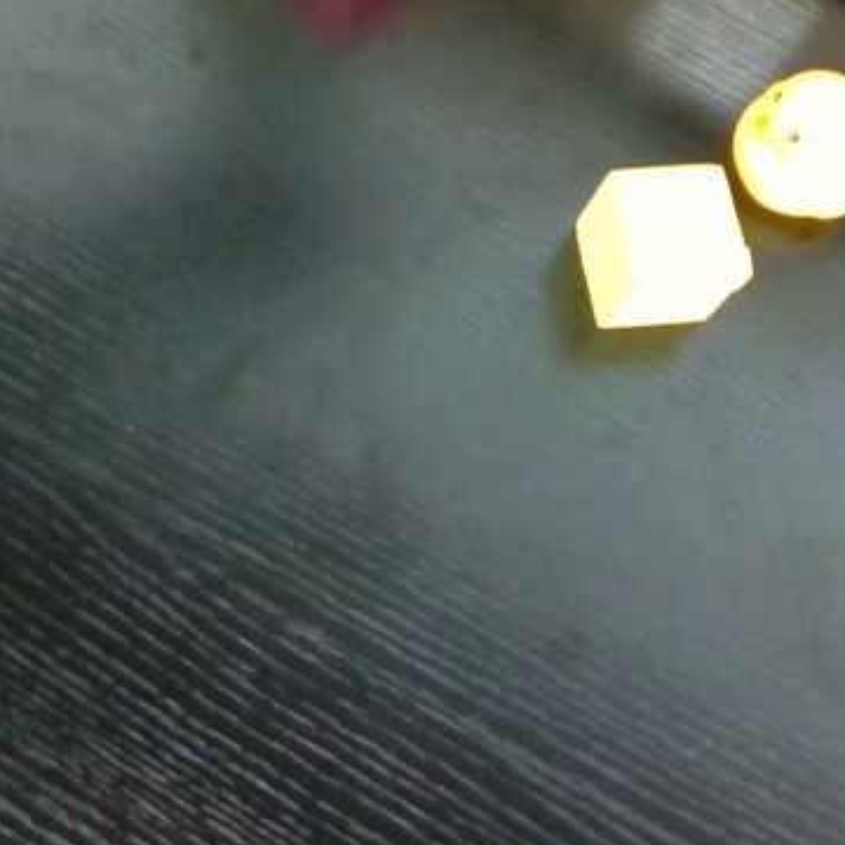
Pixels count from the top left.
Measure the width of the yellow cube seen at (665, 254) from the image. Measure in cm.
5.1 centimeters
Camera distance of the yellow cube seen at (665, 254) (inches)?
15.9 inches
